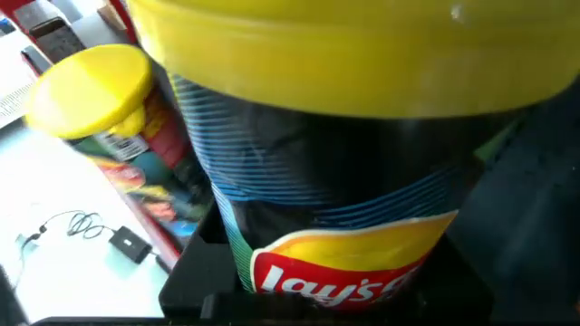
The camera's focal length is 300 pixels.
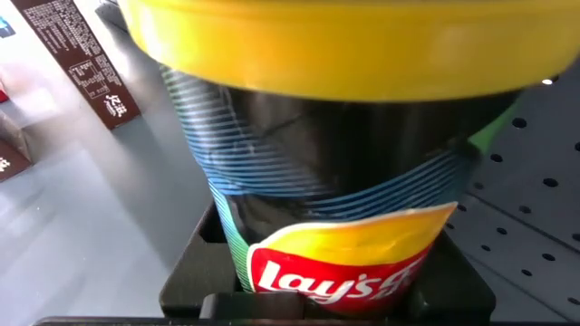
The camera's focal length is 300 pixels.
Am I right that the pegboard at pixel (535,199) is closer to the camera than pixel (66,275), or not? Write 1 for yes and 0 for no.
1
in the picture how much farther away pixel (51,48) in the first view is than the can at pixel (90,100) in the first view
~230 millimeters
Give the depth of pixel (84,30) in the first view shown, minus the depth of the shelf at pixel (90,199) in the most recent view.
383 millimeters
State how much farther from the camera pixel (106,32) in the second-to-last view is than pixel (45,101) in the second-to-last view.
~486 millimeters
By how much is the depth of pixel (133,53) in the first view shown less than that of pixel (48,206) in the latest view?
122 millimeters
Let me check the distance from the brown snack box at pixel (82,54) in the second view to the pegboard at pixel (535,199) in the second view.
~395 millimeters
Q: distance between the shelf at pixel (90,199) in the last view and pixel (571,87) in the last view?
~365 millimeters
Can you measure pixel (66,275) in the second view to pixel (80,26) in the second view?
~233 millimeters
